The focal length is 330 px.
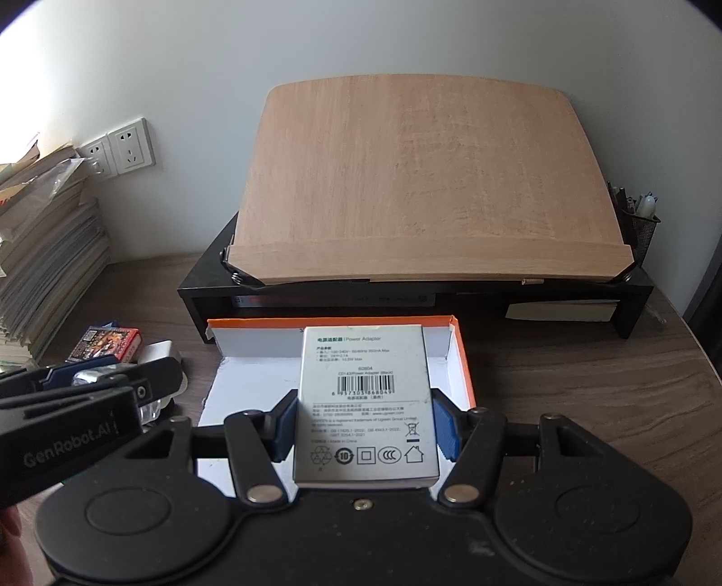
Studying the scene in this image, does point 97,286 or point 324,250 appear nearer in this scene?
point 324,250

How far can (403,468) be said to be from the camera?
0.358 ft

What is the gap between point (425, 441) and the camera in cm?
11.5

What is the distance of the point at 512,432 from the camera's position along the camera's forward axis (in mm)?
85

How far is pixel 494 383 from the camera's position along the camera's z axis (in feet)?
0.915

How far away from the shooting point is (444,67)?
0.319 meters

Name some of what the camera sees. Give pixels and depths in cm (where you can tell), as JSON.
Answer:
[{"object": "white power adapter box", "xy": [365, 396], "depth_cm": 12.7}, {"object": "bottle", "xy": [92, 376]}]

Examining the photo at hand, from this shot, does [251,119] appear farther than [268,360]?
Yes

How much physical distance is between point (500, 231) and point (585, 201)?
0.113m

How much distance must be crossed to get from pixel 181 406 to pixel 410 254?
9.86 inches

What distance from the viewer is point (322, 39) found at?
305mm

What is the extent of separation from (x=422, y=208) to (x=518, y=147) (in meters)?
0.137

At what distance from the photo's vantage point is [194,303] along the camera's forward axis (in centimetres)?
30.2

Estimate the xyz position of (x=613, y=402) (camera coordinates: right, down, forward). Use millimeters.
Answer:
(234, 81, 244)

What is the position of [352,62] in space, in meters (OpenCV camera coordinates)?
(-0.014, -0.309, 0.325)

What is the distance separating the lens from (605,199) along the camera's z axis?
0.892ft

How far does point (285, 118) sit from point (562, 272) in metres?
0.327

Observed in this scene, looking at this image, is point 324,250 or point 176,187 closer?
point 324,250
